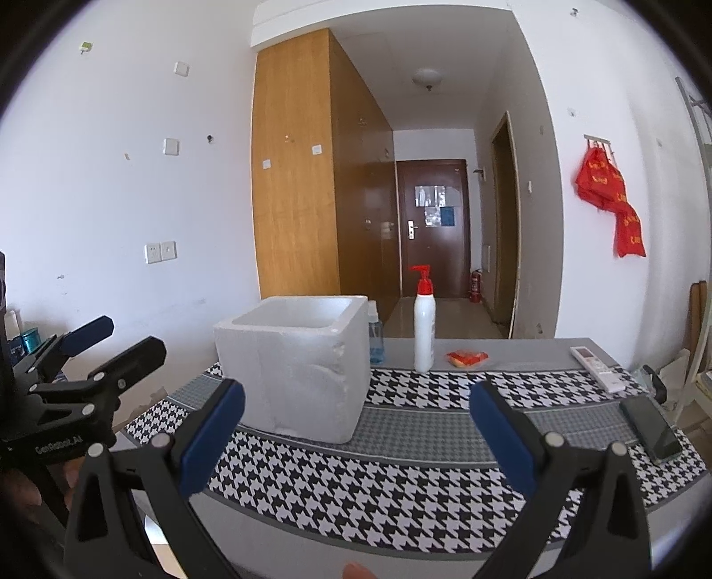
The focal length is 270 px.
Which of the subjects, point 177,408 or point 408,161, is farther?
point 408,161

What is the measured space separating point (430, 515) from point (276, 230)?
168.0 cm

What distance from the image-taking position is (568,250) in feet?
3.52

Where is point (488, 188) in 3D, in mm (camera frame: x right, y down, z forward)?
(1568, -1359, 2769)

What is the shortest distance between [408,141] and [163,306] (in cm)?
377.9

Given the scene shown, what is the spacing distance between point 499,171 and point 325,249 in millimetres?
2060

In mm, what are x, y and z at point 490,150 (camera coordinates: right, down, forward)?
(1483, -1692, 2416)

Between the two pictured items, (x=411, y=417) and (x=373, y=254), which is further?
(x=373, y=254)

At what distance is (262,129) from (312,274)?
1058 millimetres

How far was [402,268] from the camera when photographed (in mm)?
3986

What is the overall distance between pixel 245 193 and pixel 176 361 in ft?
3.60

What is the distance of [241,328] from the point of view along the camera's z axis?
0.31 m

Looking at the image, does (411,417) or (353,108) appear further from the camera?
(353,108)

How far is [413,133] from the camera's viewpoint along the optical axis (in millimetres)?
3405

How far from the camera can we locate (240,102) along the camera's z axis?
1316 millimetres

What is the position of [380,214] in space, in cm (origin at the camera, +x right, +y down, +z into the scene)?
(24.5, -89.0, 265.7)

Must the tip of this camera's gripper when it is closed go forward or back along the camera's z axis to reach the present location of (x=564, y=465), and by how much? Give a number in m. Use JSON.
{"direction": "back", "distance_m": 0.080}

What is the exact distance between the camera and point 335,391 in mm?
300

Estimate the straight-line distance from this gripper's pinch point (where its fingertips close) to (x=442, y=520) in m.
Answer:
0.21

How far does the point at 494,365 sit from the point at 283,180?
1.55 metres

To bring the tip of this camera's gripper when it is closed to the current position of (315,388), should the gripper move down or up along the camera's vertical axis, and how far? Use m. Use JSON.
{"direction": "down", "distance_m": 0.063}

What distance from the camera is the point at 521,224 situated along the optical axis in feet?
5.77

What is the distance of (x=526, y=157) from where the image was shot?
1.43m

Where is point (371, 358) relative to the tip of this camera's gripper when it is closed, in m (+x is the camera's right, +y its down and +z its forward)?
(0.030, 0.076, 0.420)

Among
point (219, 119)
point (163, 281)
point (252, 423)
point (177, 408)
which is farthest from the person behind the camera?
point (219, 119)

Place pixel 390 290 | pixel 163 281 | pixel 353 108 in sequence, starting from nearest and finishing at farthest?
1. pixel 163 281
2. pixel 353 108
3. pixel 390 290

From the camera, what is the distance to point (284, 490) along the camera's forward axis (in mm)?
246
